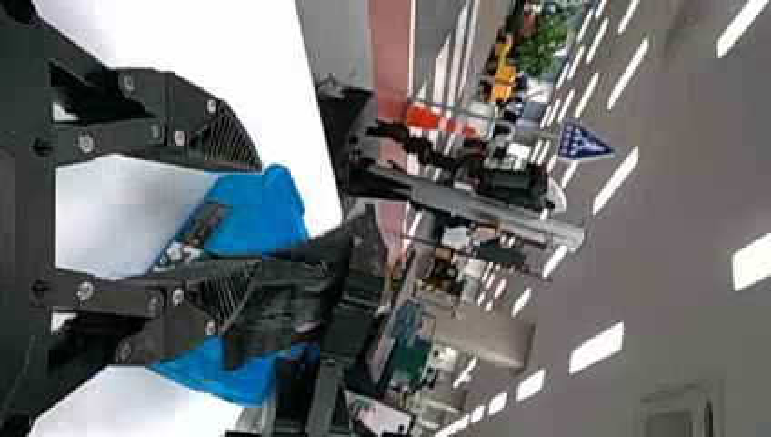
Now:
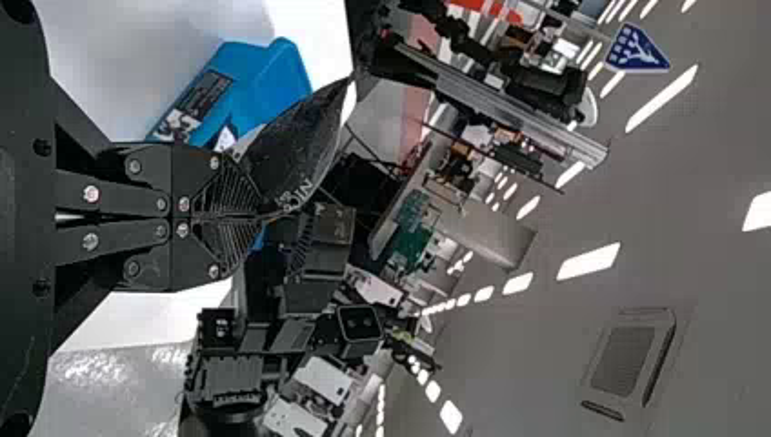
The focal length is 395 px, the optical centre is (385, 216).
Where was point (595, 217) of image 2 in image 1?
[590, 300]
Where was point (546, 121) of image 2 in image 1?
[520, 213]
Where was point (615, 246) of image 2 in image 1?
[619, 326]
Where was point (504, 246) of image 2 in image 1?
[507, 346]
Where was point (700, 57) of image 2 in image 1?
[639, 141]
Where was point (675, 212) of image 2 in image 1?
[665, 281]
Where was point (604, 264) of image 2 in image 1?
[614, 348]
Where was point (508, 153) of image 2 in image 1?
[490, 251]
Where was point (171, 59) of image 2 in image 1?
[172, 195]
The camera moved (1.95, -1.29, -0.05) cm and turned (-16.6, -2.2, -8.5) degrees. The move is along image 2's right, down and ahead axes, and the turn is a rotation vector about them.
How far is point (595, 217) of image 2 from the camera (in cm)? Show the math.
In image 1: (590, 300)
Lens distortion: small
With the camera's turn undone = (590, 300) rotated by (16.6, 2.2, 8.5) degrees = (597, 215)
Disparity in x = 597 - 595 = 2 px, too small to triangulate
Estimated depth: about 491.4 cm
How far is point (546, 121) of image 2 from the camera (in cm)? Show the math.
In image 1: (520, 213)
Lens distortion: small
With the camera's turn undone = (520, 213) rotated by (16.6, 2.2, 8.5) degrees = (550, 117)
Disparity in x = 550 - 546 = 4 px, too small to triangulate
Estimated depth: about 183.1 cm
